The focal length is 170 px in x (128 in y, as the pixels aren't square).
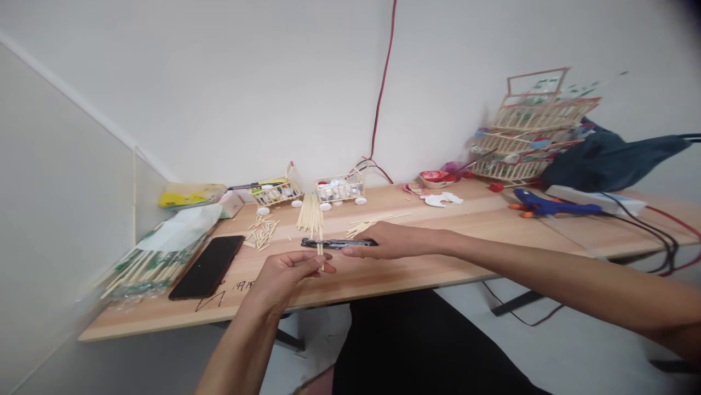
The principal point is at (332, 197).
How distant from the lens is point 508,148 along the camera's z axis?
44.8 cm

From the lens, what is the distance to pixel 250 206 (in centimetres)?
56.6

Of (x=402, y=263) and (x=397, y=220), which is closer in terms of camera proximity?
(x=402, y=263)

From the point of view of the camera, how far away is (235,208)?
527 mm

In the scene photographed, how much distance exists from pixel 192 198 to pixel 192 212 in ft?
0.15

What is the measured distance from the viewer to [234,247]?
1.297ft

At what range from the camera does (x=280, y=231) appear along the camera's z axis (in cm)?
43.0

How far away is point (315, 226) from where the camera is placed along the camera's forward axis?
430 mm

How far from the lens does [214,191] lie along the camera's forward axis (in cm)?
47.6

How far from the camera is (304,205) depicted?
20.21 inches

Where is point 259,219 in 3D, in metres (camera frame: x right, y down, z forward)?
(-0.203, 0.081, 0.484)

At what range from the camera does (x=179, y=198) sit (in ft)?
1.50

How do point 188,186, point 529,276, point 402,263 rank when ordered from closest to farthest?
point 529,276 < point 402,263 < point 188,186

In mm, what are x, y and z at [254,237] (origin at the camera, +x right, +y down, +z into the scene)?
(-191, 127, 422)

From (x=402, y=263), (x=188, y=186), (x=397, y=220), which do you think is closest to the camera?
(x=402, y=263)

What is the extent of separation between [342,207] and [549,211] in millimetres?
453

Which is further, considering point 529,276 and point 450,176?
point 450,176

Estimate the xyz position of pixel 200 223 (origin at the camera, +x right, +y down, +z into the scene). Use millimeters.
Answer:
(-330, 86, 435)

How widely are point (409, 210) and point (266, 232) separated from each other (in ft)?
1.22

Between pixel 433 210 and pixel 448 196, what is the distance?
8.5 centimetres

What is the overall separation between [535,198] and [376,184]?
1.221 ft

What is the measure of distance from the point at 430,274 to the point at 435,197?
28.0cm

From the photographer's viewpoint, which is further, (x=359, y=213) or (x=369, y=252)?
(x=359, y=213)
